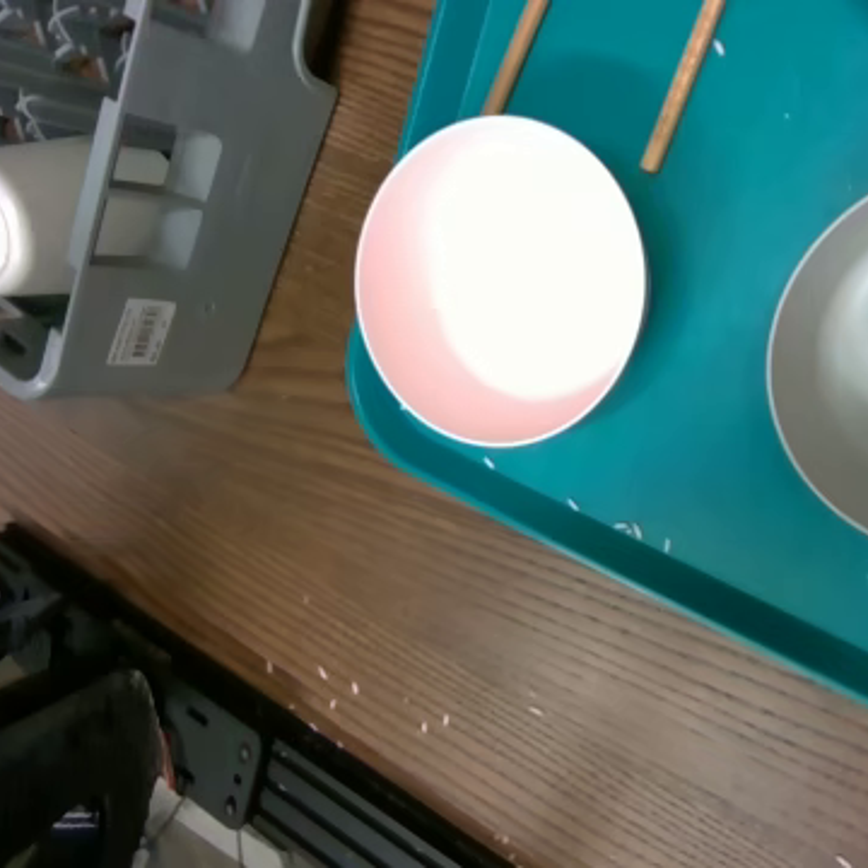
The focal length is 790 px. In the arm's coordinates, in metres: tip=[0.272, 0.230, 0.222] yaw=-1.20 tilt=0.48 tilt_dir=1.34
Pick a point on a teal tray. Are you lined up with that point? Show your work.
Teal tray: at (840, 97)
Spot straight below the gripper: (763, 432)
Gap right in the picture ≈ 0.020 m
Gap up in the picture ≈ 0.121 m
Picture right, in the arm's axes = (cos(yaw), sin(yaw)) = (cos(-1.20), sin(-1.20)) = (0.362, -0.932)
Picture up, in the arm's axes = (-sin(yaw), cos(yaw)) = (0.932, 0.362)
Move = gap right × picture right + gap up × picture up = 0.020 × (0.362, -0.932) + 0.121 × (0.932, 0.362) = (0.120, 0.025) m
New position = tip + move = (0.272, 0.230) + (0.120, 0.025) = (0.392, 0.255) m
Distance to move = √(0.120² + 0.025²) = 0.123 m
Lined up (within 0.02 m)? 0.123 ≥ 0.02, so no
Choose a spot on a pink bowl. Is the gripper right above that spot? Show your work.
Pink bowl: at (497, 254)
Spot straight below the gripper: (763, 432)
Gap right in the picture ≈ -0.103 m
Gap up in the picture ≈ 0.068 m
Picture right, in the arm's axes = (cos(yaw), sin(yaw)) = (cos(-1.20), sin(-1.20)) = (0.362, -0.932)
Picture up, in the arm's axes = (-sin(yaw), cos(yaw)) = (0.932, 0.362)
Move = gap right × picture right + gap up × picture up = -0.103 × (0.362, -0.932) + 0.068 × (0.932, 0.362) = (0.026, 0.121) m
New position = tip + move = (0.272, 0.230) + (0.026, 0.121) = (0.298, 0.351) m
Distance to move = √(0.026² + 0.121²) = 0.124 m
Lined up (within 0.02 m)? 0.124 ≥ 0.02, so no
